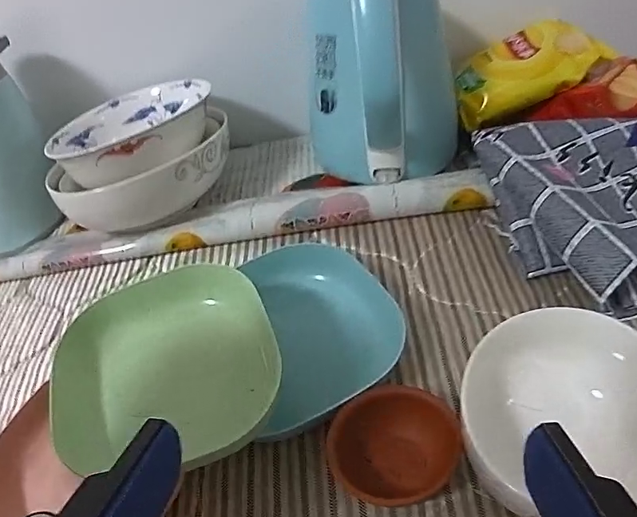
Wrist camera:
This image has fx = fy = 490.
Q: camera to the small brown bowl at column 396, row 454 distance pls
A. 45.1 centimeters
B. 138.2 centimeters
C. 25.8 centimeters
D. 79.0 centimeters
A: C
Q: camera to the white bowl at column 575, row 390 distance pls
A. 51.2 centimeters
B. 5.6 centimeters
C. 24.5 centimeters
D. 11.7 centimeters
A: C
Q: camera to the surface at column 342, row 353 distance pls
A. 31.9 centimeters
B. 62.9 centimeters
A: A
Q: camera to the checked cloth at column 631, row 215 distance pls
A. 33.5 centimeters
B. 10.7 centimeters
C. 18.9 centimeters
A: A
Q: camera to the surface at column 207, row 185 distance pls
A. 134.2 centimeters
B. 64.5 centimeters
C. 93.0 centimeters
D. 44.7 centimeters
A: D
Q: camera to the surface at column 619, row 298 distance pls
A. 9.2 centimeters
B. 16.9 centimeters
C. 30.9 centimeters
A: C
